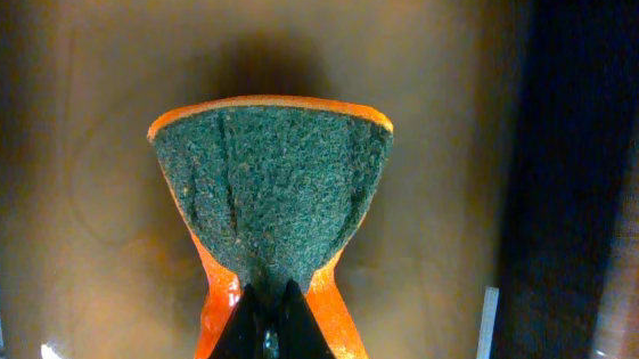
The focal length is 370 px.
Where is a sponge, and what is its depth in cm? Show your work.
Location: (272, 158)
Edges: (197, 106), (353, 233)
Size in pixels = √((353 − 197)² + (233 − 106)²) = 201 px
Real size ≈ 4.9 cm
Depth = focal length × real size ÷ size in pixels = 370 × 4.9 ÷ 201 = 9.0 cm
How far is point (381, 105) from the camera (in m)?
0.118
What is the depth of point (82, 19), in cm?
10.9
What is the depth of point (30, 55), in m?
0.111
